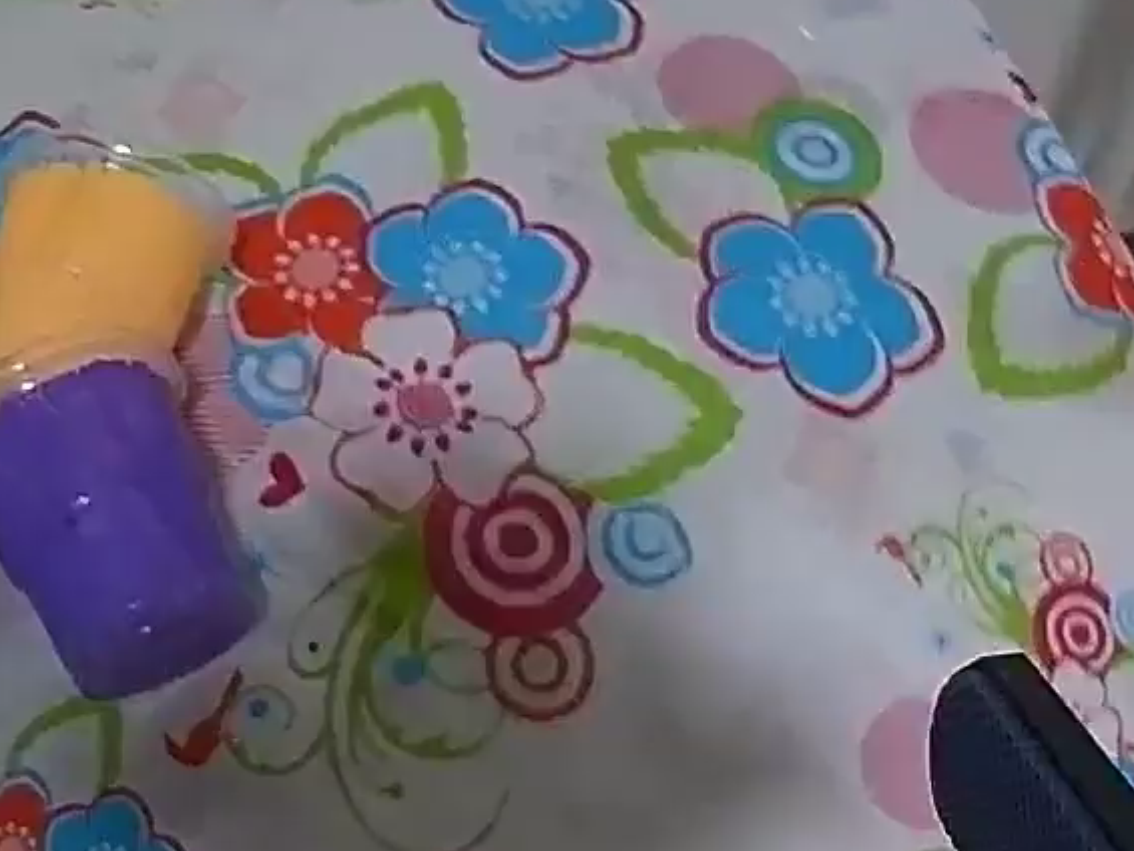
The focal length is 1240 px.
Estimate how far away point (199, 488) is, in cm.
32.1
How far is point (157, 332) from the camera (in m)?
0.36
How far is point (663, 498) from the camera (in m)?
0.35
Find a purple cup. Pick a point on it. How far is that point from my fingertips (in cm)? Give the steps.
Where the fingertips would meet: at (427, 654), depth ≈ 12.9 cm
Purple cup: at (89, 484), depth ≈ 30.3 cm
Forward = object depth − fingertip depth = 30.3 − 12.9 = 17.4 cm
Right of the fingertips ≈ -8.4 cm
Down from the fingertips ≈ 0.7 cm
Distance = √(forward² + right² + down²) = √(17.4² + (-8.4)² + 0.7²) = 19.3 cm
